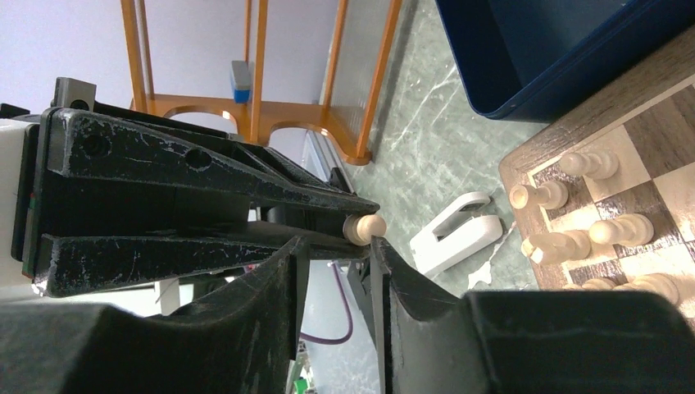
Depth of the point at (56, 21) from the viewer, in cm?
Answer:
52.4 cm
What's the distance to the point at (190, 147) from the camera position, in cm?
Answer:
13.6 cm
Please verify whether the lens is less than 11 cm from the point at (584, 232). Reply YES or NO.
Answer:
NO
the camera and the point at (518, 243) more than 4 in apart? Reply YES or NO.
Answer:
YES
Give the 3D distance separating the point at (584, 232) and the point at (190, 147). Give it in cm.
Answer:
20.4 cm
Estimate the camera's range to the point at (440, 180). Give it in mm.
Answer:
357 mm
